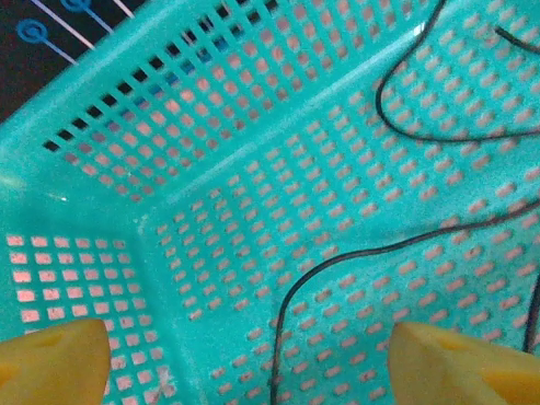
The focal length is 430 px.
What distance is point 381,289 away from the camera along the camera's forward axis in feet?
0.743

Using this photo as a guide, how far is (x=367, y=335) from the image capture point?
223mm

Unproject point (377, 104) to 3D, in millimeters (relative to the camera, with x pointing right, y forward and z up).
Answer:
(61, 246, 56)

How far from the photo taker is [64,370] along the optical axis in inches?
2.87

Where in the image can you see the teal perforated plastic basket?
[88, 145]

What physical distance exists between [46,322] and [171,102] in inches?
5.26

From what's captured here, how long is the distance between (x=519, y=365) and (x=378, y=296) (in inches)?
6.04

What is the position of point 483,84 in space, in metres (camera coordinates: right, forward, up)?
(0.114, 0.233, 0.063)

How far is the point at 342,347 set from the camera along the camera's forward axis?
0.742 ft

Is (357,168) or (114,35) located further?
(357,168)

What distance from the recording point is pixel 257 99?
252 mm

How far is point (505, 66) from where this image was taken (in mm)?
231

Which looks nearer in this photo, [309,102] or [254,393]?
[254,393]

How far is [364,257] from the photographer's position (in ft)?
0.765

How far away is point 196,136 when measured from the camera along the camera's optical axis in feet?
0.840

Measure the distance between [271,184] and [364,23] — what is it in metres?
0.106

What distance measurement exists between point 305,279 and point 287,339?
34mm

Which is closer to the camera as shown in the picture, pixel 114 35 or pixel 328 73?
pixel 114 35
